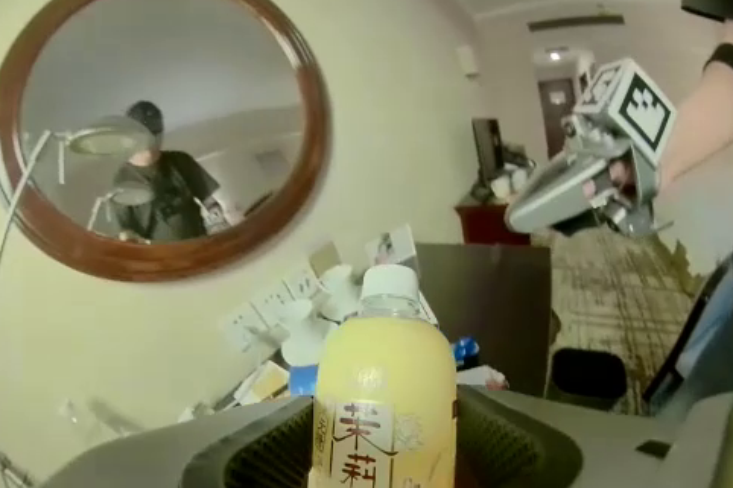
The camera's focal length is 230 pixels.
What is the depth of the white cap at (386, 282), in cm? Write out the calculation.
Real size ~ 2.9 cm
Opposite edges: (363, 282), (417, 283)
Size in the image = sqrt((417 - 363)**2 + (283 - 282)**2) = 54 px
Depth = focal length * real size / size in the image = 230 * 2.9 / 54 = 12.4 cm
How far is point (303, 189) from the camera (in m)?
0.557
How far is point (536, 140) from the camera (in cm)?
288.6
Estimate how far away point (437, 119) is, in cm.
117.3
